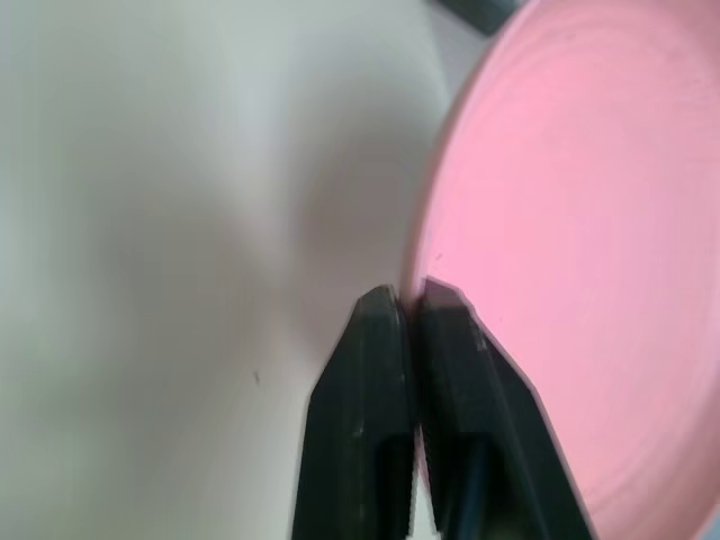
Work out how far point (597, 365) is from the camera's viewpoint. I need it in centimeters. 15.6cm.
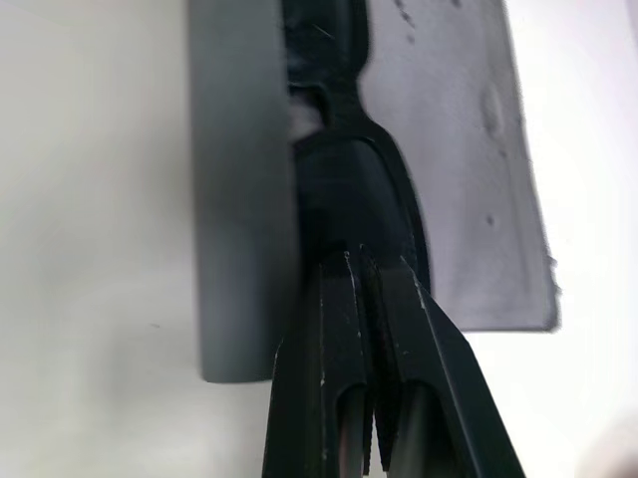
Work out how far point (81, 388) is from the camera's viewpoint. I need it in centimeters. 9.8cm.
